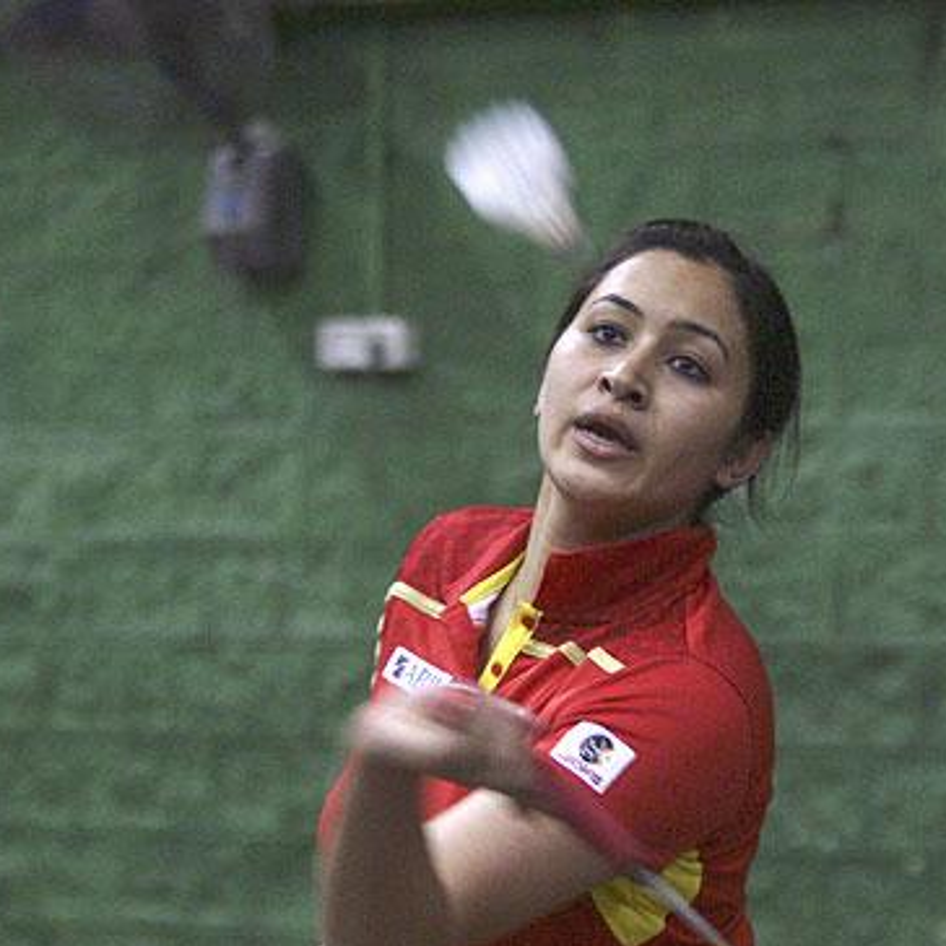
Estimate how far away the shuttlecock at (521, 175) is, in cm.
721.3
